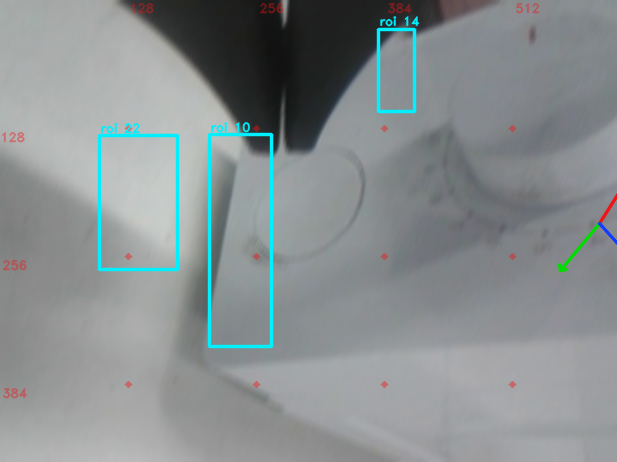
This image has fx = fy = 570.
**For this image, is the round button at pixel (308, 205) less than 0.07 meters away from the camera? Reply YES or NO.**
NO

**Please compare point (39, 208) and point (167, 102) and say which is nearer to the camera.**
point (39, 208)

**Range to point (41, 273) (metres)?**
approx. 0.132 meters

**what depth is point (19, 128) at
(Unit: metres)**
approx. 0.135 meters

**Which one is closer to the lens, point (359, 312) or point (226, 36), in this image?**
point (226, 36)

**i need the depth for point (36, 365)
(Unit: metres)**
approx. 0.127 meters

